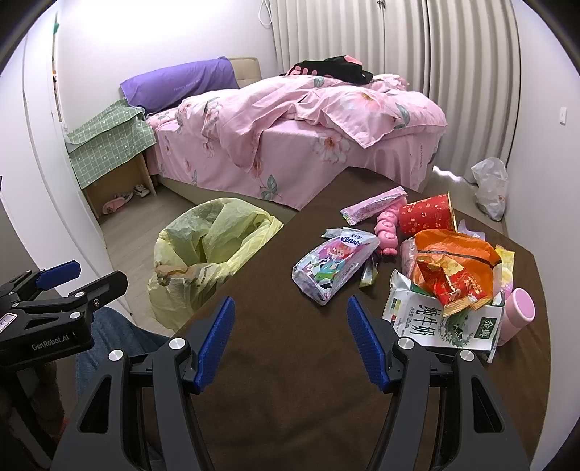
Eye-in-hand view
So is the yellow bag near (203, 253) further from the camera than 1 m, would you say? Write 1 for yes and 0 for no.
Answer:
0
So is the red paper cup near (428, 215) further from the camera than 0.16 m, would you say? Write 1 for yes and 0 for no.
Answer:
1
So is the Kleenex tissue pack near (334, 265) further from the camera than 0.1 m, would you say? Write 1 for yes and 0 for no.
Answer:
1
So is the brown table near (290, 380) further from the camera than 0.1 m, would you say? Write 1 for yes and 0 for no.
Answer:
1
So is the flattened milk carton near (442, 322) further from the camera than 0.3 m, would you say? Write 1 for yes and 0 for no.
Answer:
0
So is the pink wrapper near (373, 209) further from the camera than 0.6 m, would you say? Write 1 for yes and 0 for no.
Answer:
0
